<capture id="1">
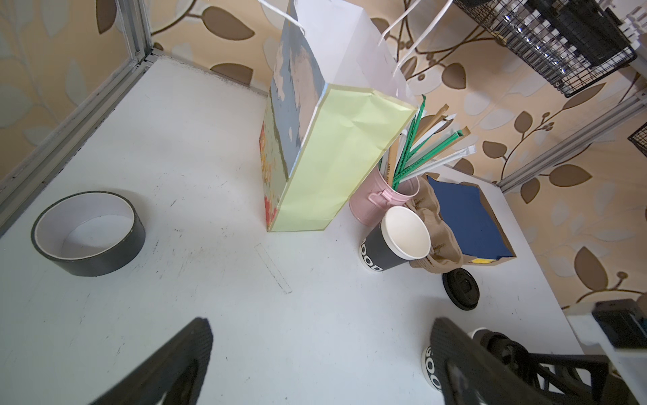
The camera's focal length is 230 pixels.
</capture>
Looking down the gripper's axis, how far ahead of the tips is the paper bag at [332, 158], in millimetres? 197 millimetres
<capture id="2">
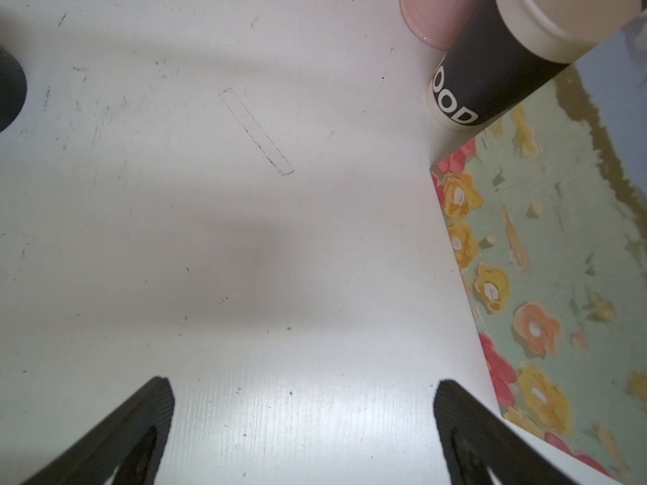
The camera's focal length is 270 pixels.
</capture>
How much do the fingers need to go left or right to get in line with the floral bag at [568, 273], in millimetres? right 154 millimetres
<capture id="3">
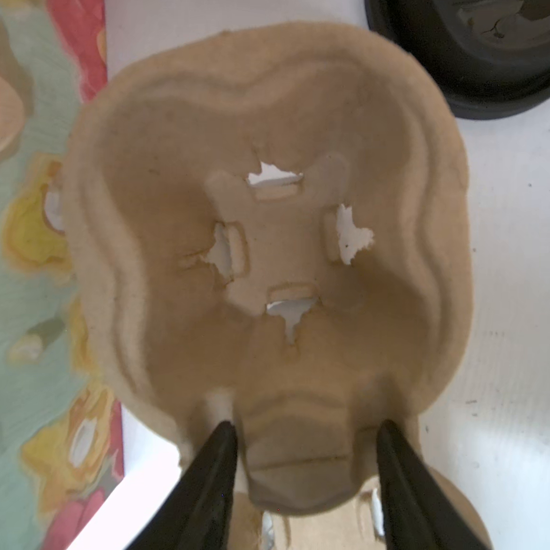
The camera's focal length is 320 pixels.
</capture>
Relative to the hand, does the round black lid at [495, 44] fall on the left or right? right
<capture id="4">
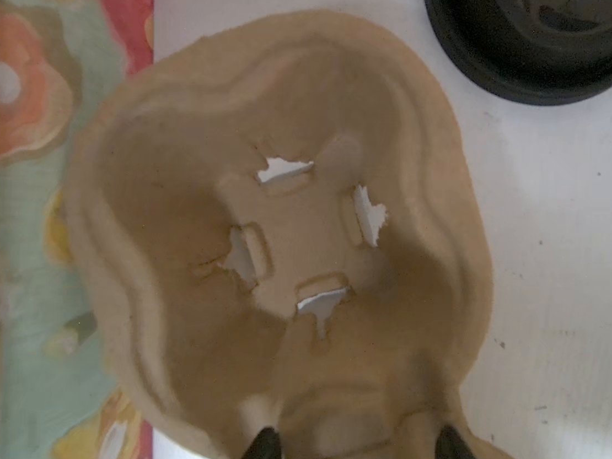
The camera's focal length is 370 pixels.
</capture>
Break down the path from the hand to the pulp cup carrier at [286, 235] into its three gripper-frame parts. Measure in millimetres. left 25 millimetres, up 26 millimetres, forward 62 millimetres
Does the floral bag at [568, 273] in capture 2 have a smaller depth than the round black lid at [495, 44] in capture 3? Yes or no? no
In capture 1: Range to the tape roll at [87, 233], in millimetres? 293 millimetres
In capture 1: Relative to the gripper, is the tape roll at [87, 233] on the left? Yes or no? yes
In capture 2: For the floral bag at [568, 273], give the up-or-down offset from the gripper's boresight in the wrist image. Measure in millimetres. up 3 millimetres
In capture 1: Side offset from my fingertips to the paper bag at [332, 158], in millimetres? right 15 millimetres
